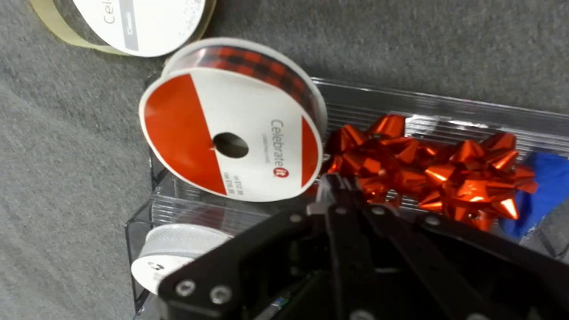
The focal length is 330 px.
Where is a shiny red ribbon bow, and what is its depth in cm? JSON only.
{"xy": [463, 178], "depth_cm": 17.4}
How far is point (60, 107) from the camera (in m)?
0.238
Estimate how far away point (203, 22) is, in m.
0.182
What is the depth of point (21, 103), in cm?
24.2
